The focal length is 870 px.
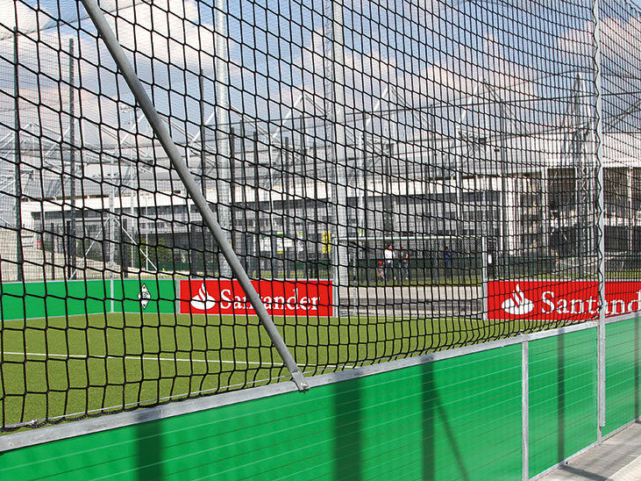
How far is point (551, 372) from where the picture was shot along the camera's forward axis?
6.43 meters

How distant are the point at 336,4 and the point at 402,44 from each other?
0.79 m

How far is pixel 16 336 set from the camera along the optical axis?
17797 mm

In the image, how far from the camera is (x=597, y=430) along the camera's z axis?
290 inches

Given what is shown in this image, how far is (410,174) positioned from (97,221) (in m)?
13.9

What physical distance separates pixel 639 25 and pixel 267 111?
6.64 metres

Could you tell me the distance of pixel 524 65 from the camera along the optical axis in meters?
7.08

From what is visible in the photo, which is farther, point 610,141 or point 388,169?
point 610,141

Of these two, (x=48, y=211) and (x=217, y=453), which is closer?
(x=217, y=453)

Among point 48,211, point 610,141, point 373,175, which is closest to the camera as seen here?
point 373,175

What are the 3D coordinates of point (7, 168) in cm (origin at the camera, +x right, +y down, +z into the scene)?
(-576, -131, 1614)

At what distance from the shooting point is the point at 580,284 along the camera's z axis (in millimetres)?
9967

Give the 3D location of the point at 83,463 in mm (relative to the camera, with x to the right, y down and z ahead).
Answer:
(-775, 728, 2816)

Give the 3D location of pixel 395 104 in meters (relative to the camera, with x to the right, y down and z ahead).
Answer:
(0.46, -0.83, 5.36)

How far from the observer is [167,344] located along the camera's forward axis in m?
16.2

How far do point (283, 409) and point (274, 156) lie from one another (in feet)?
20.1

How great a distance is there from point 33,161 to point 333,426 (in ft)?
57.2

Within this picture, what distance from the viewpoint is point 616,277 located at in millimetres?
9507

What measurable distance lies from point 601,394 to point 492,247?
5.64 ft

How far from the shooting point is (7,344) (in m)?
16.2

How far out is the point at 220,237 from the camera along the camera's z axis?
329 cm

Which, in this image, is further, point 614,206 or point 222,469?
point 614,206

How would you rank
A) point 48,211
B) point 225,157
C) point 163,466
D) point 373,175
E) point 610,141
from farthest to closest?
point 48,211 → point 610,141 → point 373,175 → point 225,157 → point 163,466
